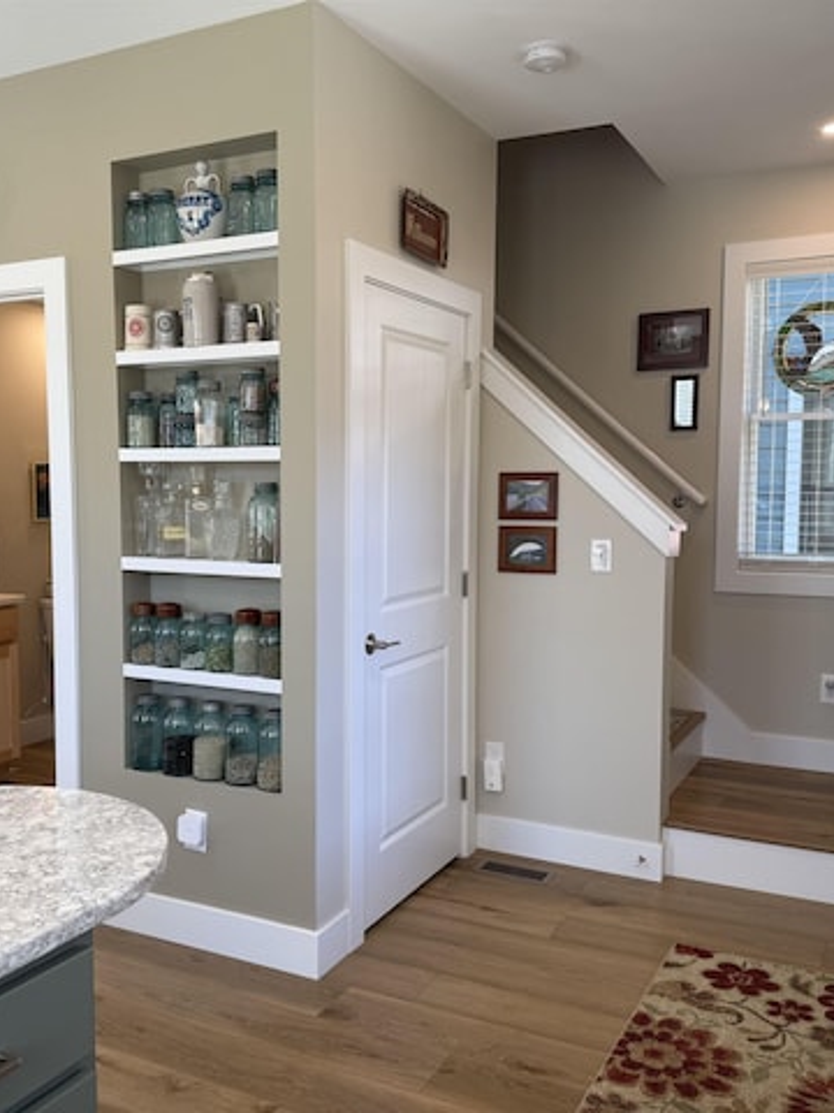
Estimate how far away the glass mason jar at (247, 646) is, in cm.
292.6
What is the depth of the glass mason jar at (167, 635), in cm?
307.4
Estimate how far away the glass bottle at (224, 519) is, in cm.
301.6
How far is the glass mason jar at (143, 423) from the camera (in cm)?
303.5
